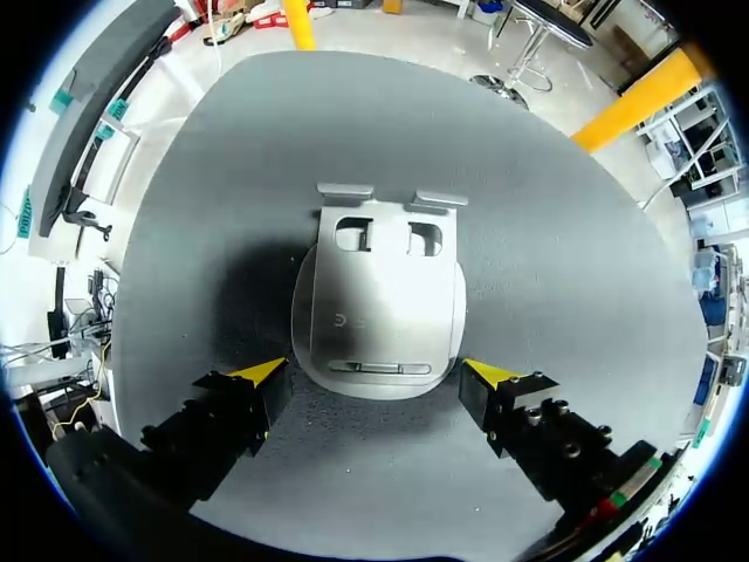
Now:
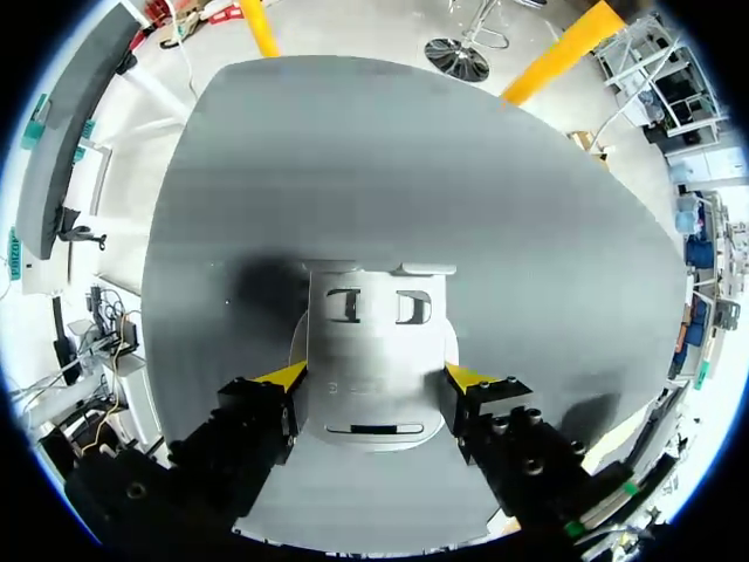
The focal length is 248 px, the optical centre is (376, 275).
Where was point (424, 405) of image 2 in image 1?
moved
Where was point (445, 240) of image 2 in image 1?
[518, 355]
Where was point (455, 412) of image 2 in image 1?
on the gripper
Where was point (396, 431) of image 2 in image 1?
moved
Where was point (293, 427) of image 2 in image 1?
on the gripper
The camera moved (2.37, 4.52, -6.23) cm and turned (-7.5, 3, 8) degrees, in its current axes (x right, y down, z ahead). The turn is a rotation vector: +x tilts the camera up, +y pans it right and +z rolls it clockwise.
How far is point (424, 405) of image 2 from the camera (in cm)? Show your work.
Match in image 1: it moved, so can't triangulate
Depth by eye ≈ 9.2 cm
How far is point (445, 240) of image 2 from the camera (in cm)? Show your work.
Match in image 1: (518, 355)
Lens distortion: too large to triangulate
Depth by eye ≈ 18.8 cm
